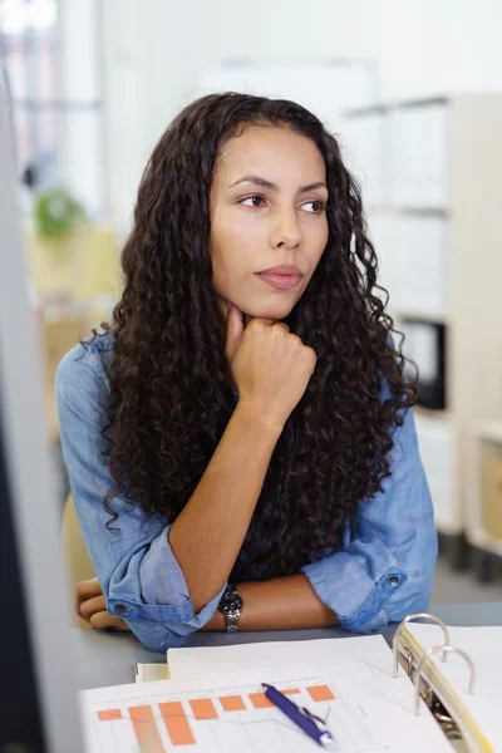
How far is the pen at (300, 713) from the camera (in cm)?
85.0
